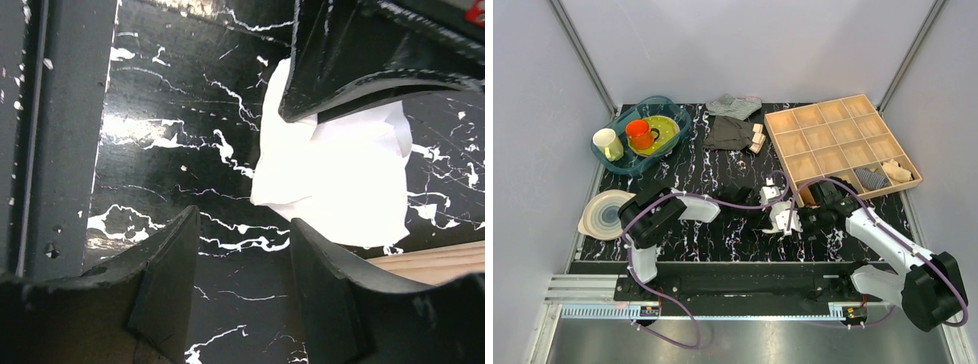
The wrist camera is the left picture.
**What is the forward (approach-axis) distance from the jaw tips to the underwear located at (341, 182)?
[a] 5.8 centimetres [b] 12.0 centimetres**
[a] 5.8 centimetres

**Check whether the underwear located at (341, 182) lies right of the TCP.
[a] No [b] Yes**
[b] Yes

